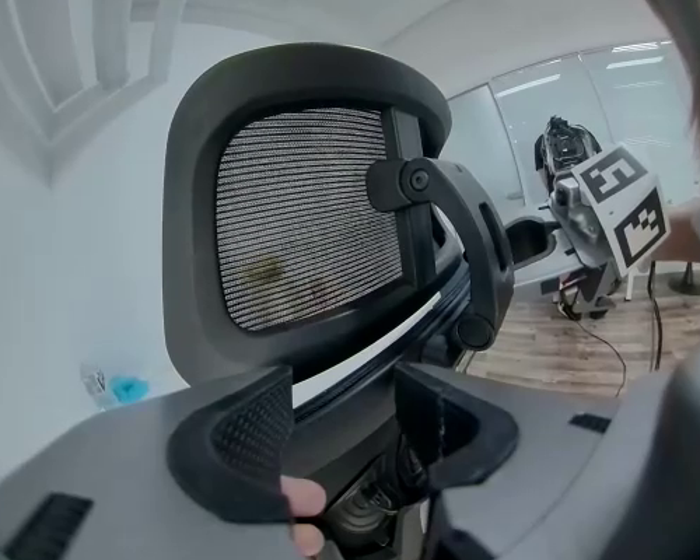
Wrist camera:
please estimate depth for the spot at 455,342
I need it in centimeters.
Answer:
Around 10.9cm
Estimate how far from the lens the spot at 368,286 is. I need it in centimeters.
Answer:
Around 10.8cm
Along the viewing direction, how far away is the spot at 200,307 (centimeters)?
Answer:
Around 8.0cm
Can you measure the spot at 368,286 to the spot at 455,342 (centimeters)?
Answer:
Around 5.7cm
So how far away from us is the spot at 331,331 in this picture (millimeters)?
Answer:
Around 100mm
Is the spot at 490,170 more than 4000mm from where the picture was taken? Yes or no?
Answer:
No
